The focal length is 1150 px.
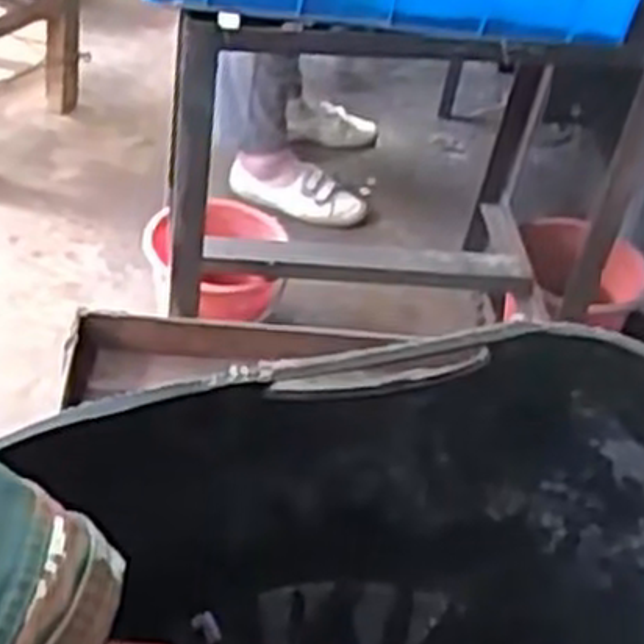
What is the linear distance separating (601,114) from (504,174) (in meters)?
0.25

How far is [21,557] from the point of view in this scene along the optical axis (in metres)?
0.39

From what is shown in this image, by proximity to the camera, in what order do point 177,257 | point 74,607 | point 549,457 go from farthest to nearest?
point 177,257 → point 549,457 → point 74,607

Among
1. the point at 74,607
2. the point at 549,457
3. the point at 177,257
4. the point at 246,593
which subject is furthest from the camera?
the point at 177,257

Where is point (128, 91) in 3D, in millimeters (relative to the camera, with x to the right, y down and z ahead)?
(-380, -455, 2225)

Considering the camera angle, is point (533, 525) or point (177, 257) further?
point (177, 257)

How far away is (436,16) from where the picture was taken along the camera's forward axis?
119.4 cm

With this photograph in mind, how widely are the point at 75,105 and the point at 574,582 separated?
6.009ft

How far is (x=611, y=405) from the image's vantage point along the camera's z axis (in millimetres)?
509

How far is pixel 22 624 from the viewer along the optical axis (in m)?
0.38

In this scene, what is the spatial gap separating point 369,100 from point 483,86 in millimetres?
318

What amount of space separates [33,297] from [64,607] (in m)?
1.57

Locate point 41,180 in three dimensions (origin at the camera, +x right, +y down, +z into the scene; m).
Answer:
(-0.553, -0.278, 2.222)

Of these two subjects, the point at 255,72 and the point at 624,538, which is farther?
the point at 255,72

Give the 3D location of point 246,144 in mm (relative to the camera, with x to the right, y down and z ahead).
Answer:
(-135, -318, 2040)

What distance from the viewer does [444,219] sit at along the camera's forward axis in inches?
85.66

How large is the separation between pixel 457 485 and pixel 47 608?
0.24 meters

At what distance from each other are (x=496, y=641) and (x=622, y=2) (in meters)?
0.78

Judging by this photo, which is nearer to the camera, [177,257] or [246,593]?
[246,593]

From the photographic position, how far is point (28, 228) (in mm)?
2103

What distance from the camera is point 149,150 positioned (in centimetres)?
218.7

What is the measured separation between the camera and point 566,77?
1.87 metres

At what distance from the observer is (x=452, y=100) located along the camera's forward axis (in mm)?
2390
